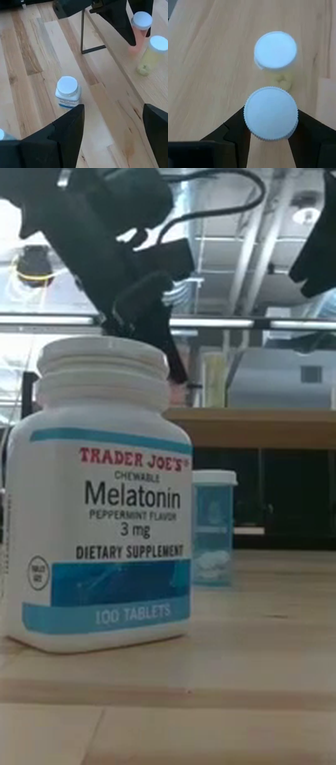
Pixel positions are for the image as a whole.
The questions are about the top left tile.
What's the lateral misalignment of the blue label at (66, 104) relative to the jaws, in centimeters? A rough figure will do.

From here, 9 cm left.

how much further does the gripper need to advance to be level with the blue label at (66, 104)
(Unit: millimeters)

Close to 202 mm.

